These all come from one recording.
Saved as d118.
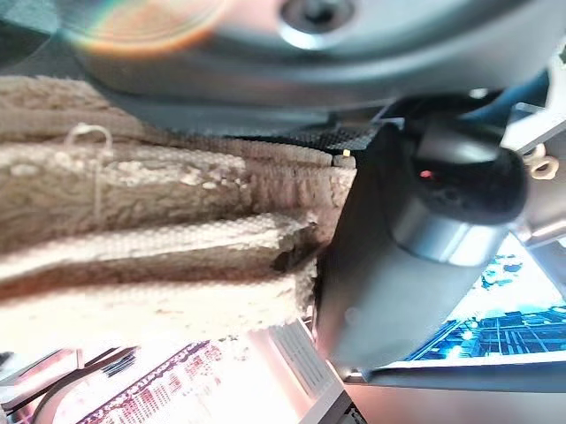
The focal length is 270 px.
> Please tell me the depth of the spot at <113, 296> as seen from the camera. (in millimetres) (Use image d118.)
76 mm
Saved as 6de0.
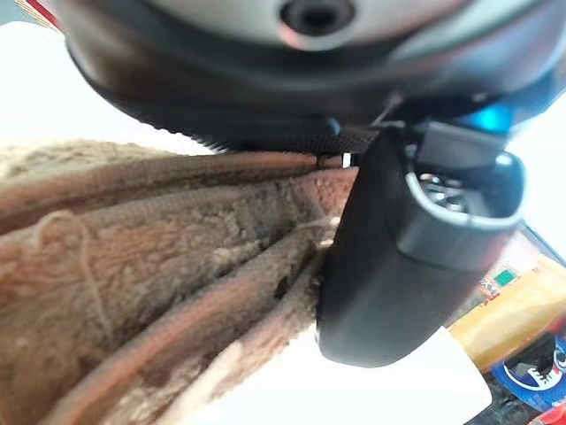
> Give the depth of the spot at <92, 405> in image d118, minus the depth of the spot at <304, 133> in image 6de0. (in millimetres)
973 mm
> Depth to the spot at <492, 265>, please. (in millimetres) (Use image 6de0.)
60 mm
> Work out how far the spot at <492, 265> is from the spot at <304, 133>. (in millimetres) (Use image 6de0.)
53 mm
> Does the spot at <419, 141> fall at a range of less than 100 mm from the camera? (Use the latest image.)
yes
